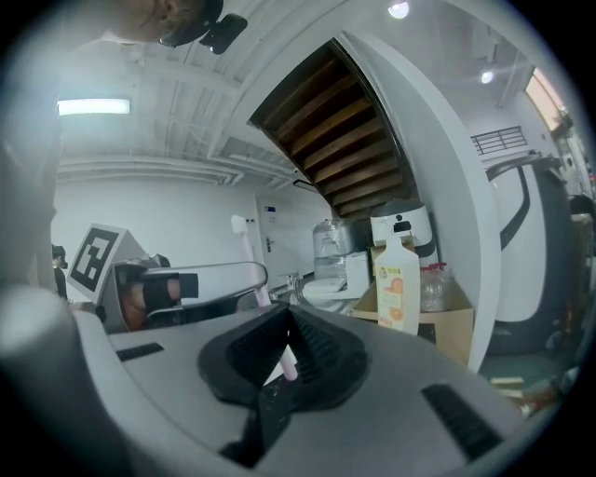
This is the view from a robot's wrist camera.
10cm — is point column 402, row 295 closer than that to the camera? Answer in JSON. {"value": false}
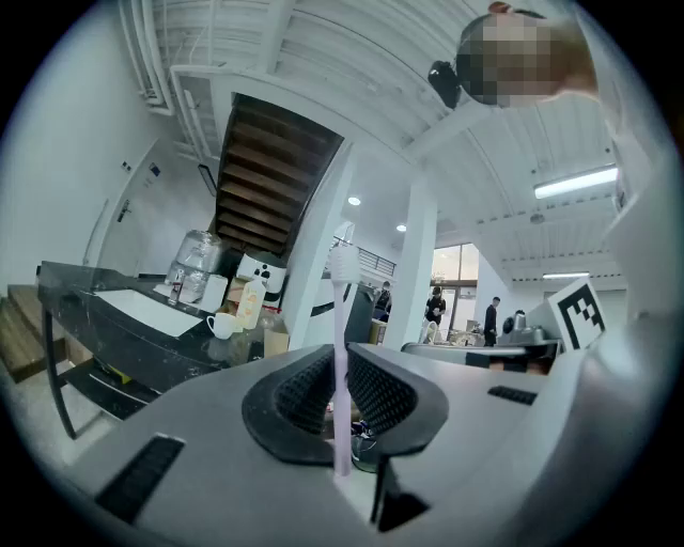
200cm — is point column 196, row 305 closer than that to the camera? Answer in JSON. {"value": true}
